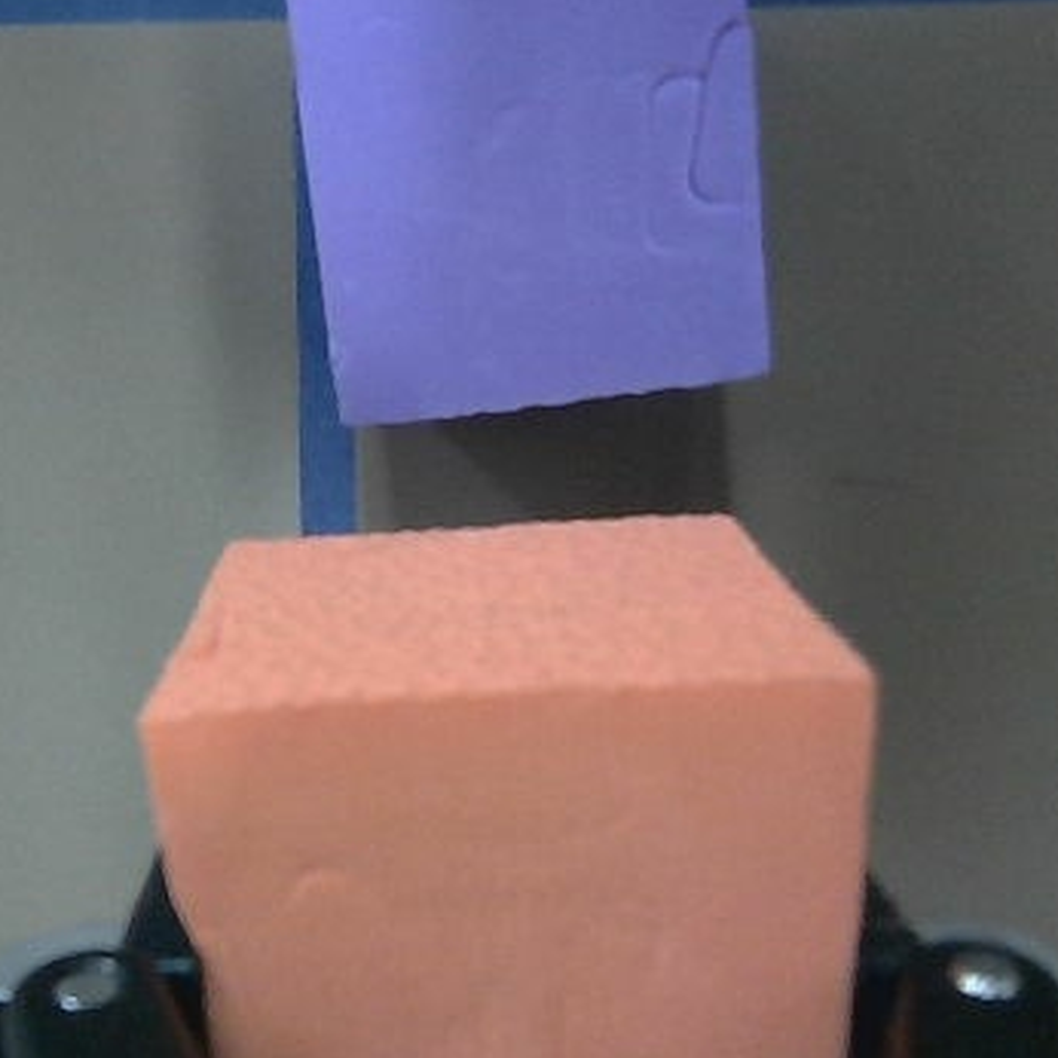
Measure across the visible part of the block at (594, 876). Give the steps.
Real size ≈ 5.6 cm
Edges: (169, 876), (860, 876)
Apparent size = 860 - 169 = 691 px
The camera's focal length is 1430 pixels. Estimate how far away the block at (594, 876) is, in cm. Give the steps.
Depth = focal length * real size / apparent size = 1430 * 5.6 / 691 = 11.6 cm
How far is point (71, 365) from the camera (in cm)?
25.6
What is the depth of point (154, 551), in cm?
26.2
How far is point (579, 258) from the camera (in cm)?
18.6
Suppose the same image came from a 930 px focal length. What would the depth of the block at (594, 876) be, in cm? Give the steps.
Depth = focal length * real size / apparent size = 930 * 5.6 / 691 = 7.5 cm
